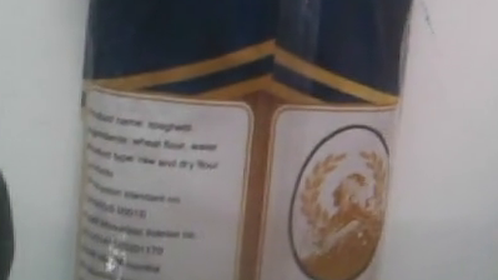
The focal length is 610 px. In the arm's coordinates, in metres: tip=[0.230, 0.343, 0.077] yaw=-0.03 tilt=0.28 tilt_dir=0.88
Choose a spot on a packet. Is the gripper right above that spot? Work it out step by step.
Packet: pixel (246, 111)
Spot straight below the gripper: (245, 188)
Error right in the picture ≈ 0.000 m
Error up in the picture ≈ 0.019 m
Picture right, in the arm's axes = (cos(yaw), sin(yaw)) = (cos(-0.03), sin(-0.03)) = (1.000, -0.030)
Picture up, in the arm's axes = (-sin(yaw), cos(yaw)) = (0.030, 1.000)
Move = error right × picture right + error up × picture up = 0.000 × (1.000, -0.030) + 0.019 × (0.030, 1.000) = (0.001, 0.019) m
Target = tip + move = (0.230, 0.343) + (0.001, 0.019) = (0.231, 0.362) m
Length of the move = √(0.001² + 0.019²) = 0.019 m
Lined up (within 0.02 m)? 0.019 < 0.02, so yes
